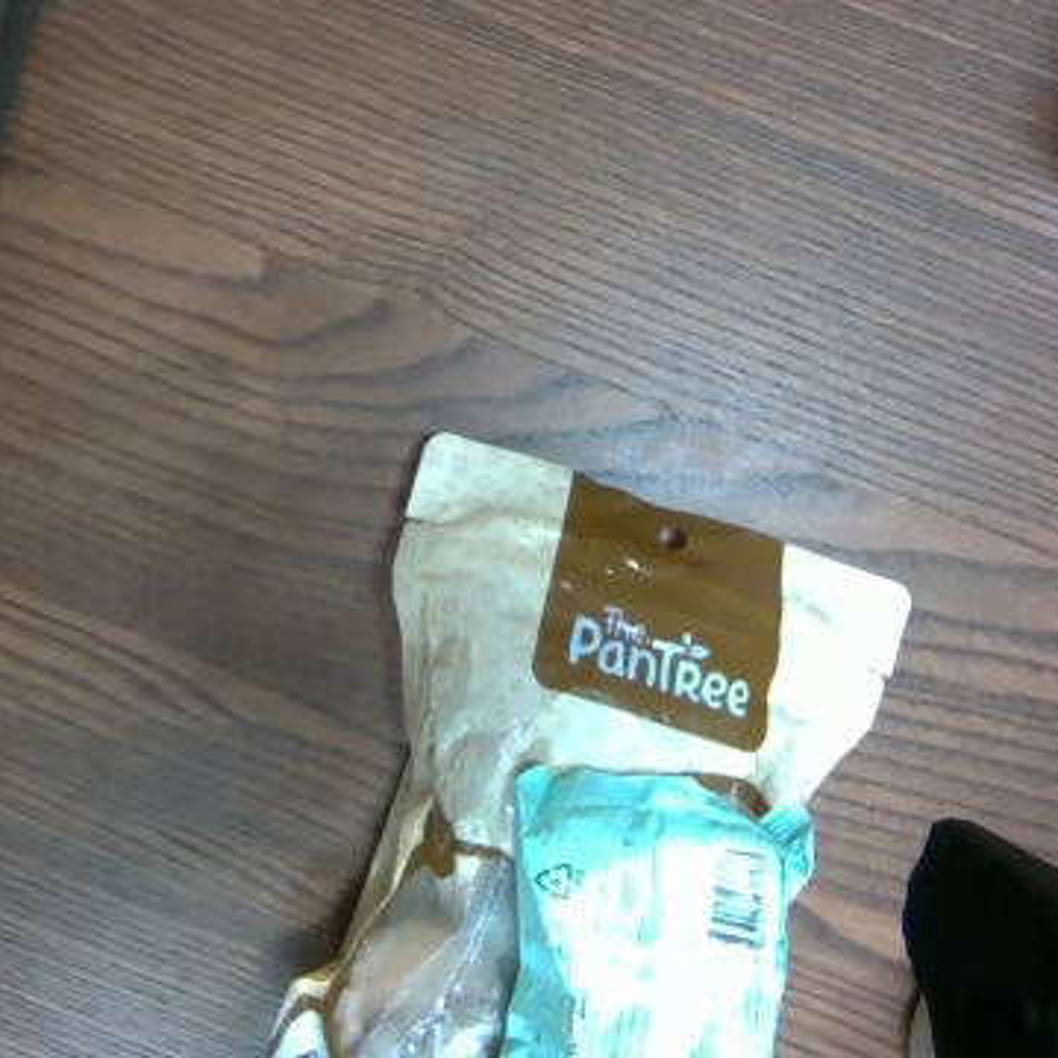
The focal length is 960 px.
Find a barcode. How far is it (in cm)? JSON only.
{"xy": [745, 865], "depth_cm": 23.8}
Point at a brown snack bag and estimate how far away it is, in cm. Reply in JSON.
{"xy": [633, 642], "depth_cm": 25.9}
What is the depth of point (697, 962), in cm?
23.4
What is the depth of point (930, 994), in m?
0.092
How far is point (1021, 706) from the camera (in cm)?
29.0
